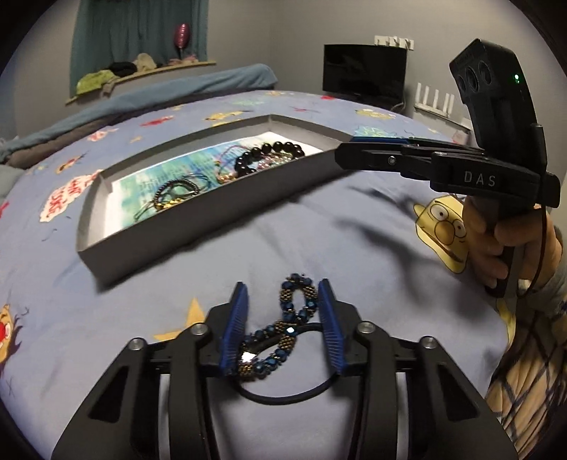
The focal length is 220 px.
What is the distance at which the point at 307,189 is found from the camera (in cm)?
20.5

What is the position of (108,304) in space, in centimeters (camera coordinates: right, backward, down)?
(-12.2, -10.9, 4.9)

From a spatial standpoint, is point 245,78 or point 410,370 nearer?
point 410,370

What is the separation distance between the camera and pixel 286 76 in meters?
1.937

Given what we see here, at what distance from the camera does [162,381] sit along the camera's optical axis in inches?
3.16

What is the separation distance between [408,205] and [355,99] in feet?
5.151

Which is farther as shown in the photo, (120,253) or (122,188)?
(122,188)

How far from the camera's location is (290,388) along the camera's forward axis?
0.089m

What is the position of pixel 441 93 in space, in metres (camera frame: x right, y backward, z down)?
(1.026, -0.916, -0.918)

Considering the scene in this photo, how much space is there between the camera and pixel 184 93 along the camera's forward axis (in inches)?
34.48

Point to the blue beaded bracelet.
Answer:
[283, 332]

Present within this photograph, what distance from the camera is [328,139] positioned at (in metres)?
0.268

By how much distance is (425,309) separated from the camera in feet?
0.386

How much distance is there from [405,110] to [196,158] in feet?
5.010

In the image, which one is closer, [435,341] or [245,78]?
[435,341]

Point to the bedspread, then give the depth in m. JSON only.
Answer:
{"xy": [319, 226], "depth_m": 0.166}

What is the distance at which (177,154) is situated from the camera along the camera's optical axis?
27.3 cm

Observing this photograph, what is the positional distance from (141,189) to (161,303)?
0.562 feet

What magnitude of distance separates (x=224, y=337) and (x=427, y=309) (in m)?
0.127
